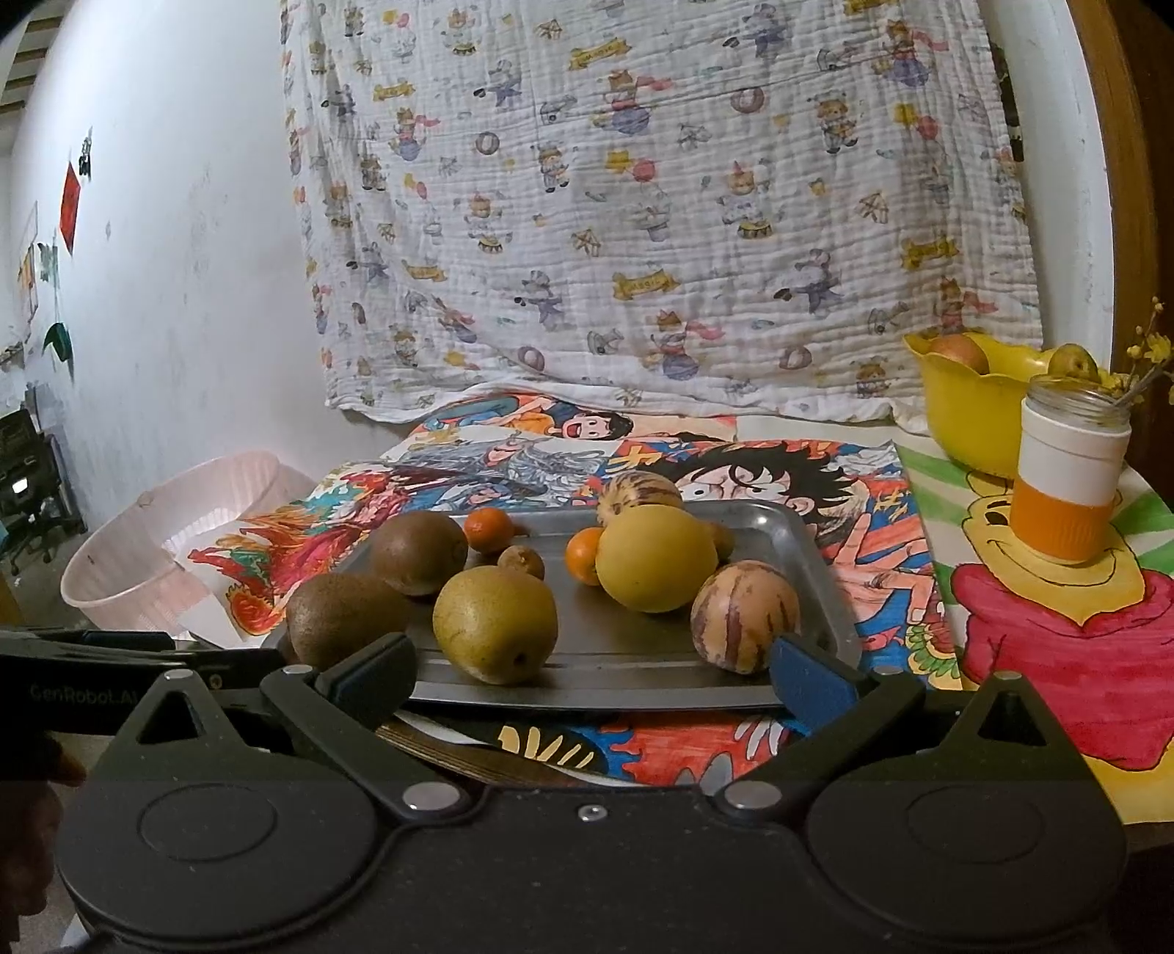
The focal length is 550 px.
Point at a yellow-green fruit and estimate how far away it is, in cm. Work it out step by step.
Pixel: (654, 561)
Edge pixels: (625, 606), (683, 510)
Apparent span = sqrt((683 - 625)^2 + (606 - 510)^2) = 112 px
Real span ≈ 5.7 cm
Depth = focal length * real span / apparent span = 550 * 5.7 / 112 = 28.0 cm
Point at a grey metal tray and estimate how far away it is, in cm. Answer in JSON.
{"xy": [617, 660], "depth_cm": 25.3}
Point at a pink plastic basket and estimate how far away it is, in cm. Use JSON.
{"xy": [124, 577], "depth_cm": 86.6}
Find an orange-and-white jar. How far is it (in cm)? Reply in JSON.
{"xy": [1065, 465], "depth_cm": 23.8}
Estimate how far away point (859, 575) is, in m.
0.284
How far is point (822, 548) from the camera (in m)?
0.327
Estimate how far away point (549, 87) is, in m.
0.500
